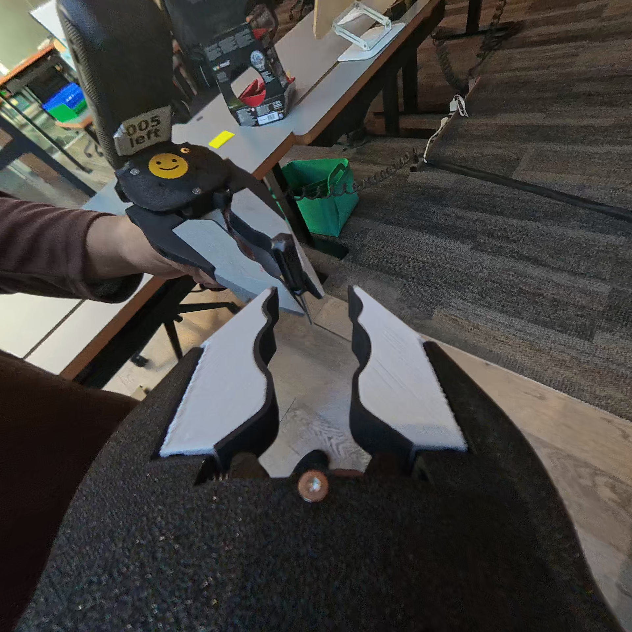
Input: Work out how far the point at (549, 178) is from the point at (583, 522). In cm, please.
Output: About 138.8 centimeters.
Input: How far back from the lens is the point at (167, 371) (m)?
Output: Estimated at 1.456 meters.
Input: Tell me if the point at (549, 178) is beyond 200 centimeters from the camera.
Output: no
